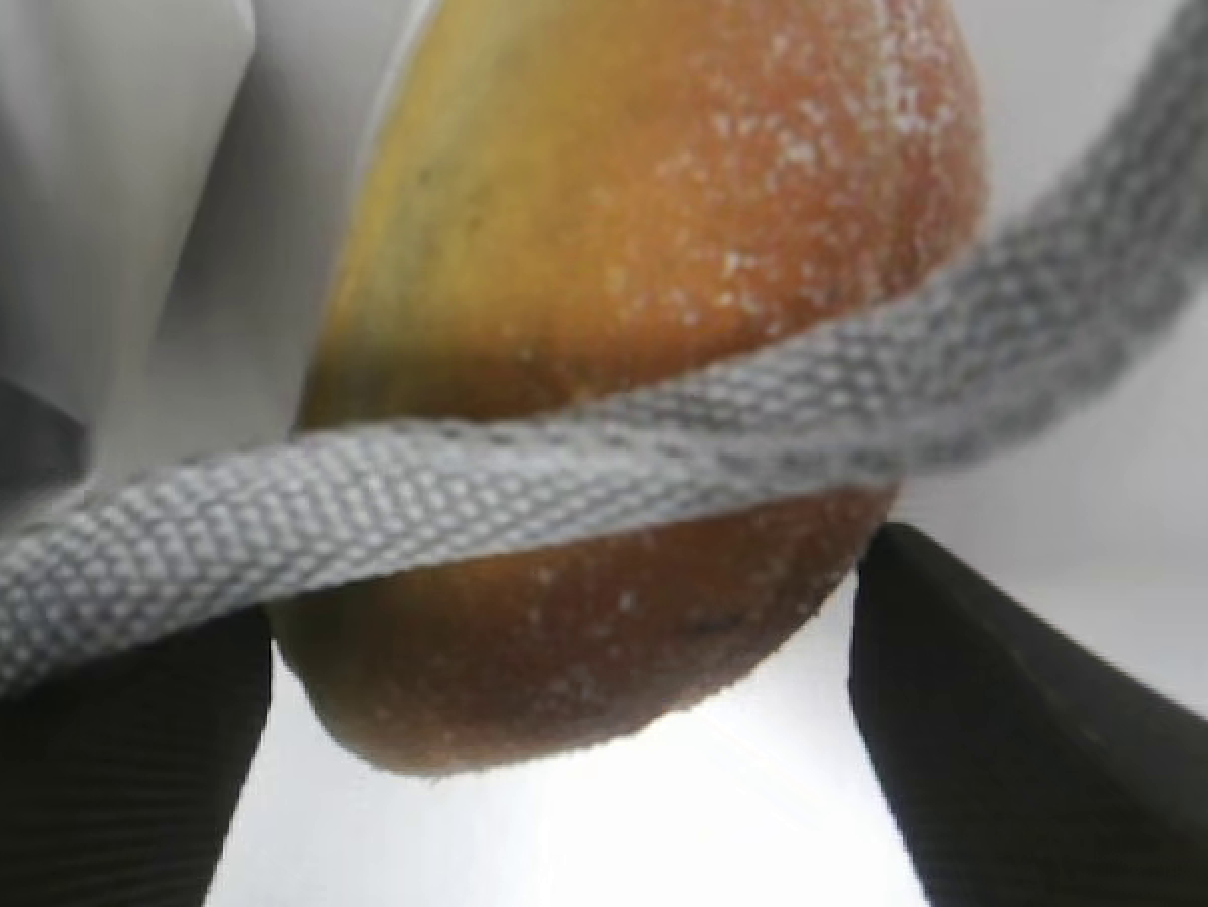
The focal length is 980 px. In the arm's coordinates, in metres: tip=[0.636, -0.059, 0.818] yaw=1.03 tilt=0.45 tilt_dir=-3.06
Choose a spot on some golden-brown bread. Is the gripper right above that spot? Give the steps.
Golden-brown bread: at (647, 245)
Spot straight below the gripper: (561, 595)
Error right in the picture: about 0.017 m
Error up in the picture: about 0.039 m
Picture right, in the arm's axes = (cos(yaw), sin(yaw)) = (cos(1.03), sin(1.03)) = (0.515, 0.857)
Picture up, in the arm's axes = (-sin(yaw), cos(yaw)) = (-0.857, 0.515)
Move = error right * picture right + error up * picture up = 0.017 * (0.515, 0.857) + 0.039 * (-0.857, 0.515) = (-0.025, 0.035) m
New position = tip + move = (0.636, -0.059) + (-0.025, 0.035) = (0.611, -0.024) m
Distance to move = sqrt((-0.025)^2 + 0.035^2) = 0.043 m
Lined up (within 0.02 m)? 0.043 >= 0.02, so no
